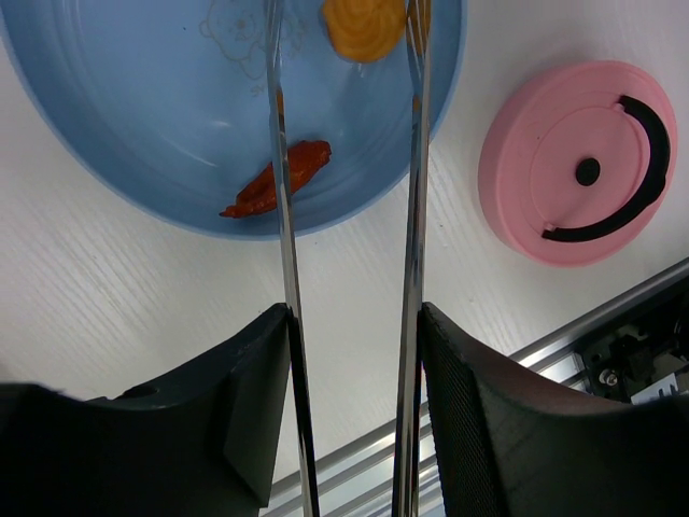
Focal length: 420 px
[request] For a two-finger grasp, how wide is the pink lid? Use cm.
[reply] 9.6
